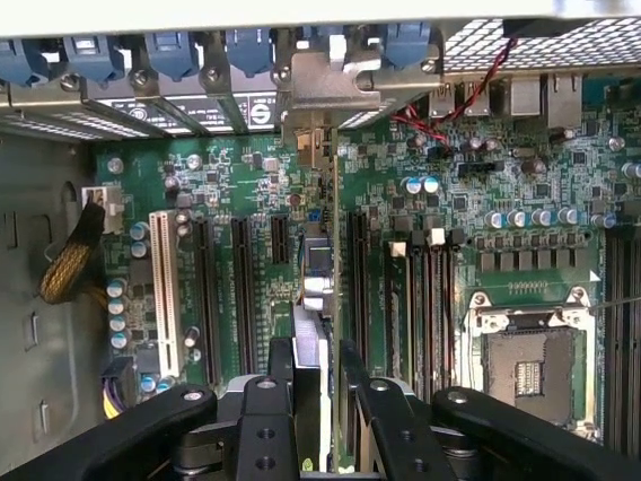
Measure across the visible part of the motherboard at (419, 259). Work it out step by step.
Physical size ≈ 28.4 cm
Edges: (105, 259), (626, 259)
Size in the image = 626 − 105 = 521 px
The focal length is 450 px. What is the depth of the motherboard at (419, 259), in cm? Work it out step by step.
Distance = focal length × physical size ÷ size in the image = 450 × 28.4 ÷ 521 = 24.5 cm
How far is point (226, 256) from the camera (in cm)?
23.9
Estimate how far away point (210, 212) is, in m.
0.237
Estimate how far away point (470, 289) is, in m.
0.243
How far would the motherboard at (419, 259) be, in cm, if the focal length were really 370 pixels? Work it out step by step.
Distance = focal length × physical size ÷ size in the image = 370 × 28.4 ÷ 521 = 20.2 cm
